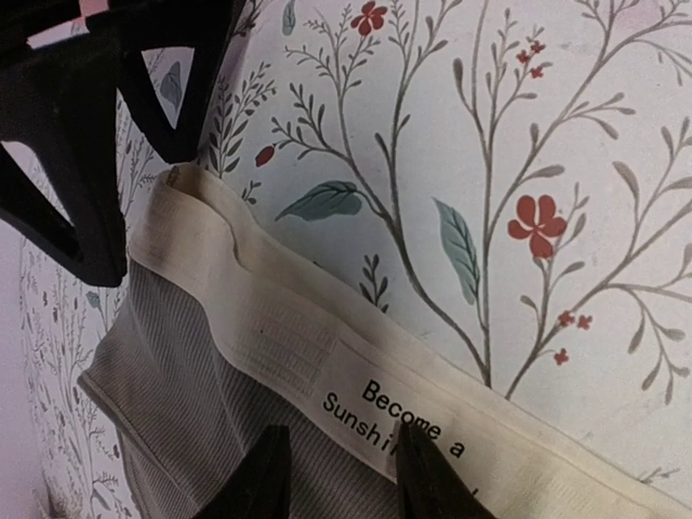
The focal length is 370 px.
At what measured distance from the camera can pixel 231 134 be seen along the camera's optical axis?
0.139 meters

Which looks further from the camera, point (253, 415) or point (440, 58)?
point (253, 415)

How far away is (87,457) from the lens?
22.9 centimetres

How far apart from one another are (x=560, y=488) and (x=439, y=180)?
0.304ft

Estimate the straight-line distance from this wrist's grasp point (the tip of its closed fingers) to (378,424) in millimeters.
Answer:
12

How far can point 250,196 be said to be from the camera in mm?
132

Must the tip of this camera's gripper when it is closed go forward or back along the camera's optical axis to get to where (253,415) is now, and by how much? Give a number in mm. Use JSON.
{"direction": "forward", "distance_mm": 29}

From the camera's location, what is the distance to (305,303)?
0.379 feet

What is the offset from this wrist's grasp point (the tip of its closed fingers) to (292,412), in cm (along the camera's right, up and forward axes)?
(-1.7, -0.1, 2.1)

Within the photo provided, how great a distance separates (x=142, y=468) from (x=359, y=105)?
0.211 meters

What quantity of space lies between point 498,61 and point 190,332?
0.483 feet

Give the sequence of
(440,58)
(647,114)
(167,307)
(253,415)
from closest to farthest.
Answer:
(647,114) < (440,58) < (253,415) < (167,307)

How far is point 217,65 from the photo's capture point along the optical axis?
0.123m

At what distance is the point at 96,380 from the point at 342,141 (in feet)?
0.529

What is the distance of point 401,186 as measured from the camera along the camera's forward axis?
10.3 cm

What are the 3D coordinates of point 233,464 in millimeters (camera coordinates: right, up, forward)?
(-45, -85, 129)

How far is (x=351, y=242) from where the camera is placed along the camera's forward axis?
110 millimetres

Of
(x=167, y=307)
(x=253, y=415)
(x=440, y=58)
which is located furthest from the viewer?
(x=167, y=307)

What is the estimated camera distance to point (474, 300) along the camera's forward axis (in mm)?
92

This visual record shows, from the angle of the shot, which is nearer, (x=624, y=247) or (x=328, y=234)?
(x=624, y=247)

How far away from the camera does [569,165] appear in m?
0.080

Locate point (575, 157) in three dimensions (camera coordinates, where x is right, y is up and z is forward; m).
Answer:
(0.059, 0.025, 0.079)

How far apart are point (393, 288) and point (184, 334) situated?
0.093m

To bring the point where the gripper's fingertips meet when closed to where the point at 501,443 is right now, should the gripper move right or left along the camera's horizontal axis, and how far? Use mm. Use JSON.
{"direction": "right", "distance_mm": 42}

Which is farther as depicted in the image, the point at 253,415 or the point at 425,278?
the point at 253,415

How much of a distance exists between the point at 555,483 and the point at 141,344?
177 mm

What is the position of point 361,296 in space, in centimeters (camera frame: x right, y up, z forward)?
(0.5, -1.2, 10.8)
